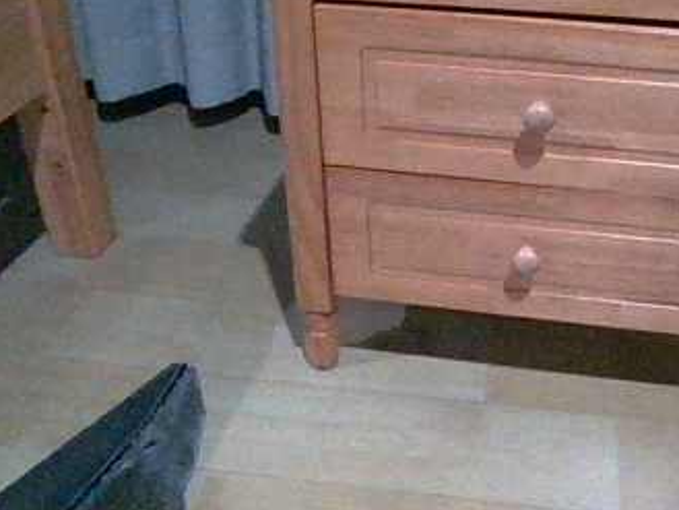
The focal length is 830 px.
The image puts the surface at <188, 207> at a depth of 117 cm.
The depth of the surface at <535, 184> is 67 cm.
Between the surface at <199, 409> and the surface at <407, 131>, the one closer to the camera is the surface at <199, 409>.
